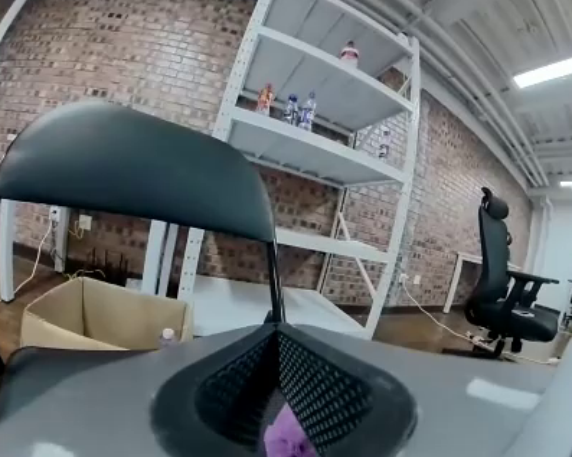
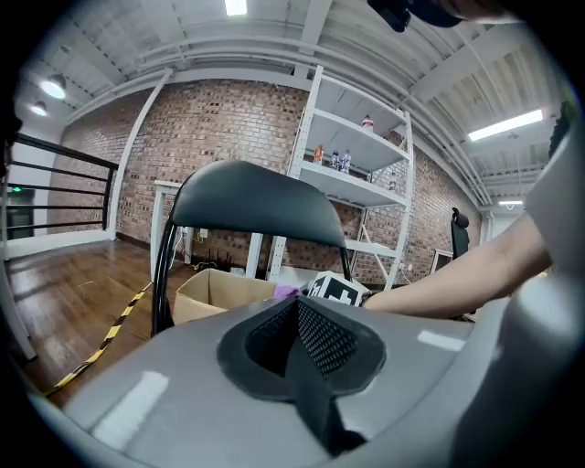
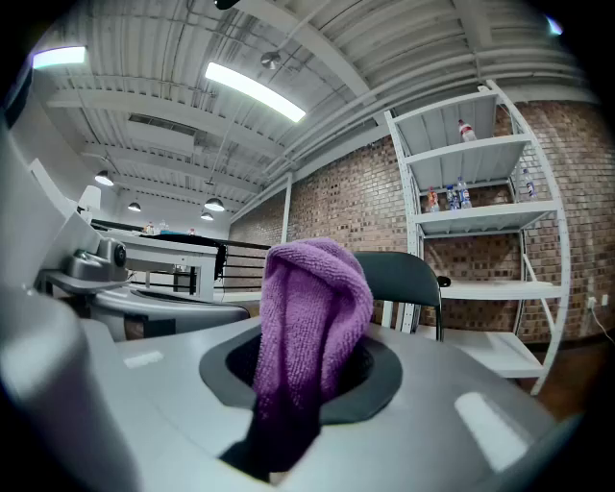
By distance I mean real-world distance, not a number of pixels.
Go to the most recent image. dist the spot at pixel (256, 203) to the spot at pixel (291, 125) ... 9 feet.
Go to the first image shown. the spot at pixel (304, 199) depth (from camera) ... 5 feet.
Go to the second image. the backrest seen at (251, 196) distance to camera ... 1 foot.
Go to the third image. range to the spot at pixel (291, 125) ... 7 feet.
